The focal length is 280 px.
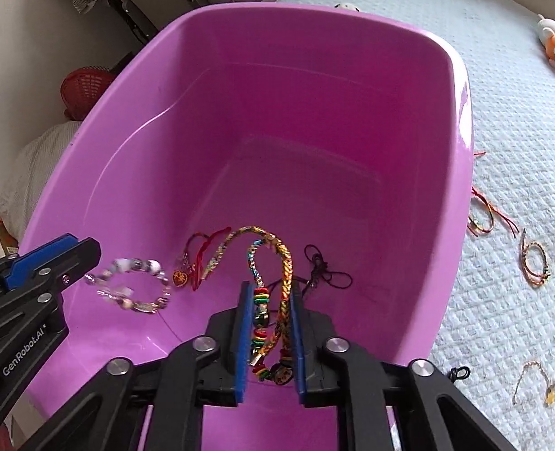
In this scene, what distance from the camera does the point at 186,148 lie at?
0.917 feet

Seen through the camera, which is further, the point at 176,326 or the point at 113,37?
the point at 113,37

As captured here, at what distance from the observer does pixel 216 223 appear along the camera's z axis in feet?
1.066

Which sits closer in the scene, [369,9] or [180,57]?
[180,57]

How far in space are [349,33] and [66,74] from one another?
1141mm

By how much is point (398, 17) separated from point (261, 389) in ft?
2.178

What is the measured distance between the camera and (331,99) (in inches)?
9.63

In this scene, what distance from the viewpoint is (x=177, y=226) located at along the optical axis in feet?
1.023

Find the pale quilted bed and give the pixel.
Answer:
(537, 147)

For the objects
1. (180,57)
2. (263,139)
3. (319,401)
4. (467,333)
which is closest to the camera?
(319,401)

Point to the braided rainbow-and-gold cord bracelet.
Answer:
(286, 276)

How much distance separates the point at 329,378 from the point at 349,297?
8.58 inches

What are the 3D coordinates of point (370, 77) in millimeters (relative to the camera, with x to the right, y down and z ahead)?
(78, -123, 199)

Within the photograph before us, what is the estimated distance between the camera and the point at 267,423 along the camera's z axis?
9.05 inches

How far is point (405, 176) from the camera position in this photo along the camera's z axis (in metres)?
0.219

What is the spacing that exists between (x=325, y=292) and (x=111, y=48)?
1270mm

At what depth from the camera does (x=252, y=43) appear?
0.213 metres

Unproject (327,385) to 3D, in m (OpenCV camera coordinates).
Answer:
(0.013, 0.042, 0.063)

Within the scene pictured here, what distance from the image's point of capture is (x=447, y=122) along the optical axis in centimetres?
12.3
